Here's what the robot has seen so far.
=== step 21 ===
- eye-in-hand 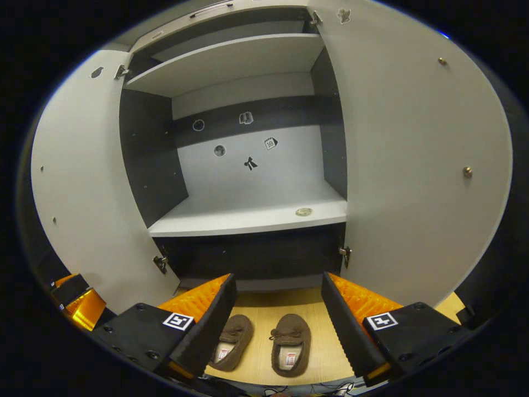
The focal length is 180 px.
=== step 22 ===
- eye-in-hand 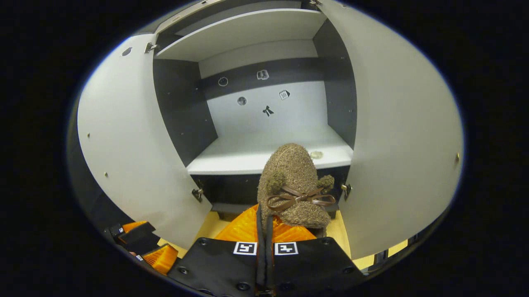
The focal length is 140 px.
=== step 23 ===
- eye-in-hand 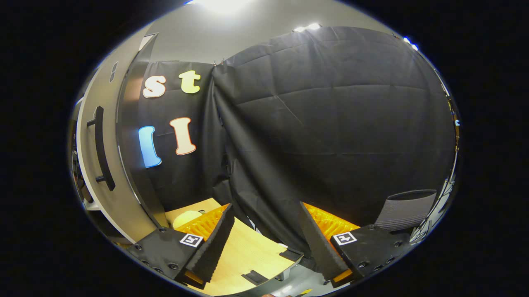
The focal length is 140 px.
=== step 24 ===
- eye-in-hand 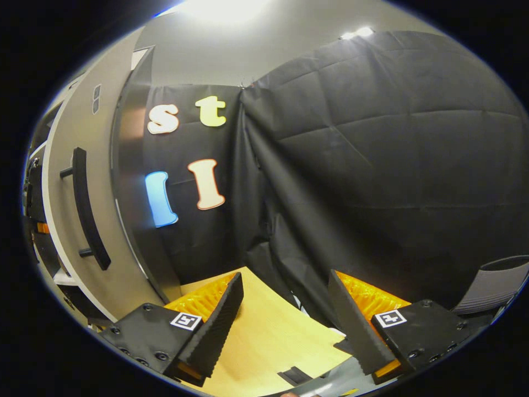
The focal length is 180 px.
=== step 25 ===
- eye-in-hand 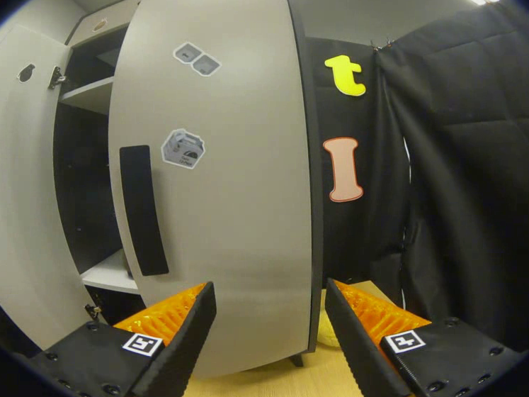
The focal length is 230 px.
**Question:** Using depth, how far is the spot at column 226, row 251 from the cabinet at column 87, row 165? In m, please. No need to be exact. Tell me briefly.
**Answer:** Around 0.46 meters.

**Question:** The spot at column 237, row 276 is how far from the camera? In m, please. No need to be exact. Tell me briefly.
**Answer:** About 0.28 meters.

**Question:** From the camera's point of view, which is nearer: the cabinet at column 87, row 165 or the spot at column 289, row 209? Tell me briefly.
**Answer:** the spot at column 289, row 209

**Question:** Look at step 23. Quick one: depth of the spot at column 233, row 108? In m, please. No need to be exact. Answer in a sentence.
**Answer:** I'd say 0.86 meters.

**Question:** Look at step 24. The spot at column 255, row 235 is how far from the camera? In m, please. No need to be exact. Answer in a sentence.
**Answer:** I'd estimate 1.03 meters.

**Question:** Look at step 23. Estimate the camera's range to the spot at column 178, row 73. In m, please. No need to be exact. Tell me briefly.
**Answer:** Approximately 0.71 meters.

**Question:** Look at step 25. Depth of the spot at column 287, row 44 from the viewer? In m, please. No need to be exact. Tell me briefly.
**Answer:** Approximately 0.25 meters.

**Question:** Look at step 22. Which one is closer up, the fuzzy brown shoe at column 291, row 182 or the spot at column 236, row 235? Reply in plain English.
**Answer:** The spot at column 236, row 235, by the look of it.

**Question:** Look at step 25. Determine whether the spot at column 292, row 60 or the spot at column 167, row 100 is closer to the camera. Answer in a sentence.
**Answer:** The closer one is the spot at column 167, row 100.

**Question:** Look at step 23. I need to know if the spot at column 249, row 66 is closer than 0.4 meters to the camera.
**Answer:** No.

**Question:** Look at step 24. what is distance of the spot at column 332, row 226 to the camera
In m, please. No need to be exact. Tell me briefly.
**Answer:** Looks like 0.70 meters.

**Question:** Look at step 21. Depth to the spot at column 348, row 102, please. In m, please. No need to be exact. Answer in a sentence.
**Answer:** It's about 0.23 meters away.

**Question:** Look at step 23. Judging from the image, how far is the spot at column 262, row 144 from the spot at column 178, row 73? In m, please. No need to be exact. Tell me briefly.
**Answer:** About 0.96 meters, straight-line.

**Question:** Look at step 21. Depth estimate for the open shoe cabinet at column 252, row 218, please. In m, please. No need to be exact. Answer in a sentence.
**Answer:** It's roughly 0.36 meters from the lens.

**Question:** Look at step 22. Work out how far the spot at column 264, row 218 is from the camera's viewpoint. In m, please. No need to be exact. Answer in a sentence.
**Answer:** I'd estimate 0.11 meters.

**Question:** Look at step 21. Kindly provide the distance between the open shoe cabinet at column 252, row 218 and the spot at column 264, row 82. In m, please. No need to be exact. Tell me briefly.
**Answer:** Close to 0.48 meters.

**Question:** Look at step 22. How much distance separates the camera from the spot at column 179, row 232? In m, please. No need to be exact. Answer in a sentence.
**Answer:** The spot at column 179, row 232 sits about 0.24 meters away.

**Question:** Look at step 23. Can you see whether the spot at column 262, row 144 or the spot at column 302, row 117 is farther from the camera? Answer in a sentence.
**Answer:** The spot at column 262, row 144 is the farther one.

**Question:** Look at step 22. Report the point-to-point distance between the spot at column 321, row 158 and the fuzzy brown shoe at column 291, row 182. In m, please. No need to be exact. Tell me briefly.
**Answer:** roughly 0.20 meters

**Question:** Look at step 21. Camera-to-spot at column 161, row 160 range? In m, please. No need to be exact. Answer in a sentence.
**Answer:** Its depth is about 0.46 meters.

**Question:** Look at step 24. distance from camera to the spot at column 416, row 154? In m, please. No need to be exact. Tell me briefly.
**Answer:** Looks like 0.37 meters.

